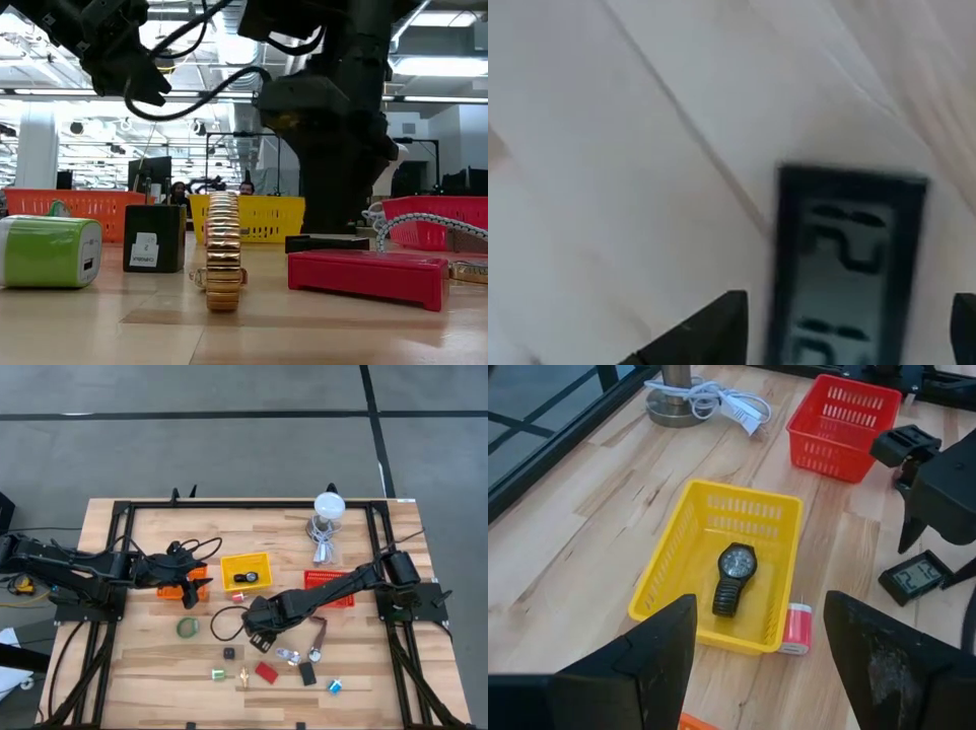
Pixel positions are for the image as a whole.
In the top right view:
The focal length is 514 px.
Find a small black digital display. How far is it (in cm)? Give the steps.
Location: (842, 311)
Edges: (773, 285), (909, 302)
Apparent size = √((909 − 773)² + (302 − 285)²) = 137 px
Real size ≈ 3.3 cm
Depth = focal length × real size ÷ apparent size = 514 × 3.3 ÷ 137 = 12.4 cm
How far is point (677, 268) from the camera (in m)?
0.135
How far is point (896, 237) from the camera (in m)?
0.118
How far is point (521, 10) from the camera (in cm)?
12.5
